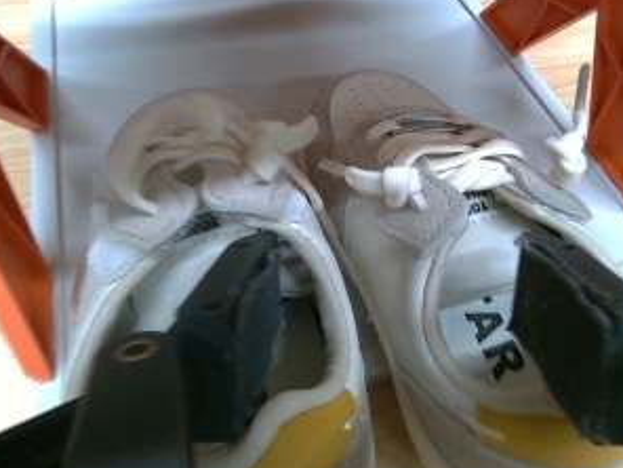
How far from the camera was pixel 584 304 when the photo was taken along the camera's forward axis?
7.0cm

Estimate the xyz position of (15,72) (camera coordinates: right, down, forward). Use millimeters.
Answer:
(-116, -64, 192)

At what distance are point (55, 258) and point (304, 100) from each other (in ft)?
0.41

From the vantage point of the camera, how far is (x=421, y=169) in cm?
11.3

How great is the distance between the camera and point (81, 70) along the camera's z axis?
0.23 meters

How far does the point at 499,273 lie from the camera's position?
12.0 centimetres

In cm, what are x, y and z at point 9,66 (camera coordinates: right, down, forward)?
(-11.5, -6.4, 18.6)

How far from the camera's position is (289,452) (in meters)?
0.07

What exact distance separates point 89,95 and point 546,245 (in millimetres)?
210

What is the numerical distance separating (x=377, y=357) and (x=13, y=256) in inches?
4.66

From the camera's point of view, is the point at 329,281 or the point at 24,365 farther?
the point at 24,365

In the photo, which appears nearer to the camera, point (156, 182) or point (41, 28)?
point (156, 182)

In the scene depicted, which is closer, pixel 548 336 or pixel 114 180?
pixel 548 336

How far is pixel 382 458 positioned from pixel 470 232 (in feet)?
0.26

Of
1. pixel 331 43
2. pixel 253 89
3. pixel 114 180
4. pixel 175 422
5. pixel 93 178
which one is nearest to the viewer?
pixel 175 422

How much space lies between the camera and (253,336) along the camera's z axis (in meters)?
0.08

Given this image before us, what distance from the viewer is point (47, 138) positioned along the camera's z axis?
0.20 metres

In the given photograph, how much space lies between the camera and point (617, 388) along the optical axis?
65 mm

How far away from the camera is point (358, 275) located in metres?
0.12

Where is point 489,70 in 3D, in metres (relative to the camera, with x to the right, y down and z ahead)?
(0.095, -0.087, 0.236)

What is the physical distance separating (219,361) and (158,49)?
0.21 meters

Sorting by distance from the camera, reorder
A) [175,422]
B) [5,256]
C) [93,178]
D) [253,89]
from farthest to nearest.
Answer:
[253,89] > [93,178] > [5,256] > [175,422]
